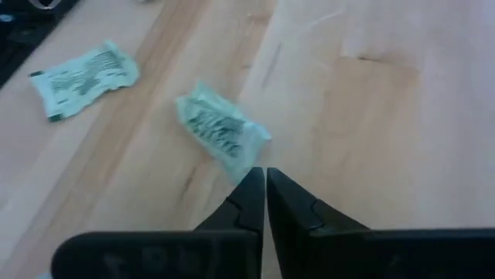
Not the length, the width: how wide is the pale green packet at 233,138? (Unit: cm) Just the number.
2.5
Estimate the distance from the camera to the pale green packet at 233,138. (Unit: cm) Just the number.
11.8
